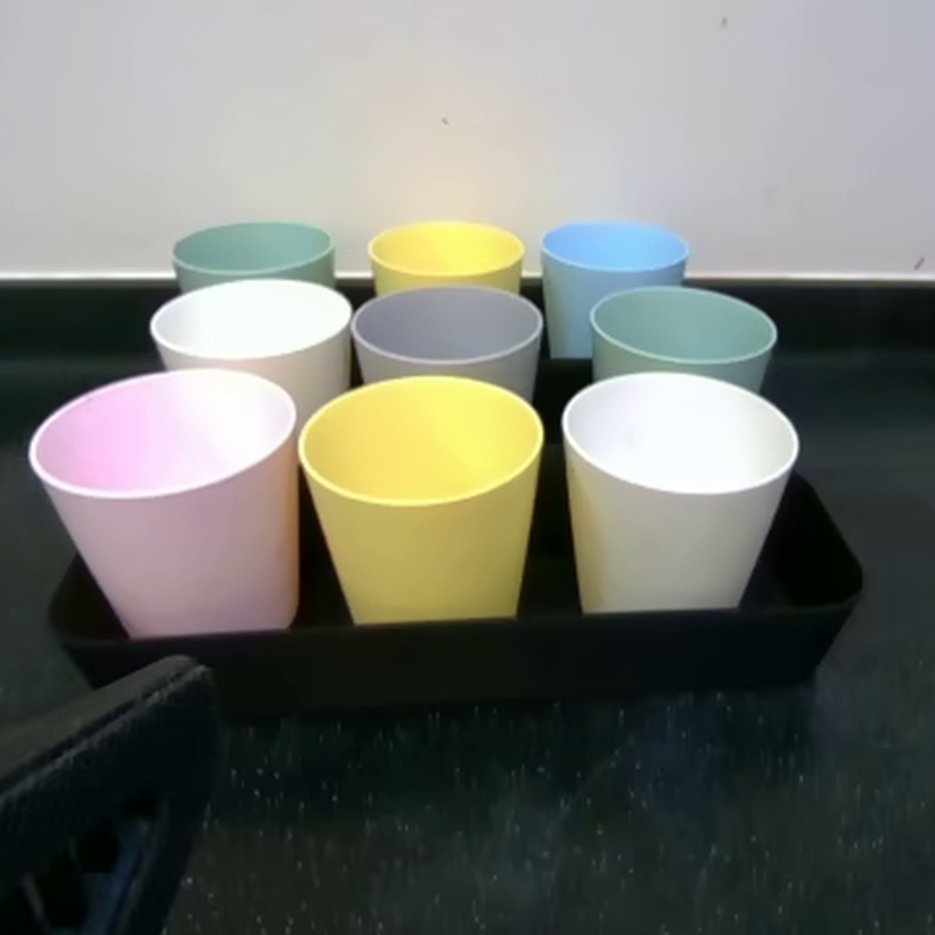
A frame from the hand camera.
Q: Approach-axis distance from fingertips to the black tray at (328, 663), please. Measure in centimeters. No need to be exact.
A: Only counting the approach direction, the black tray at (328, 663) is forward of the fingertip plane by 13 centimeters.
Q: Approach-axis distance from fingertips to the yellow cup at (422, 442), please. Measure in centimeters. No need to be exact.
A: Only counting the approach direction, the yellow cup at (422, 442) is forward of the fingertip plane by 19 centimeters.
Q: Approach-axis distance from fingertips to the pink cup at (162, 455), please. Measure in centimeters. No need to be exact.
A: Only counting the approach direction, the pink cup at (162, 455) is forward of the fingertip plane by 18 centimeters.
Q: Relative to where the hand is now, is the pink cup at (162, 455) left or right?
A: To reach the pink cup at (162, 455), the hand has to go left.
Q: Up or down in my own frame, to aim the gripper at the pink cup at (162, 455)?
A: To aim directly at the pink cup at (162, 455), the end effector must shift, in its own frame, down.
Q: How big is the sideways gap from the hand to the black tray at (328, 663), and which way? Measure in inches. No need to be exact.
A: The lateral move that lines the hand up with the black tray at (328, 663) is 3 inches to the left.
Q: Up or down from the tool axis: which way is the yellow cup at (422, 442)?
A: In the tool frame, the vertical direction toward the yellow cup at (422, 442) is down.
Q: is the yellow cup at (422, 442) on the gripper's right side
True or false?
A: false
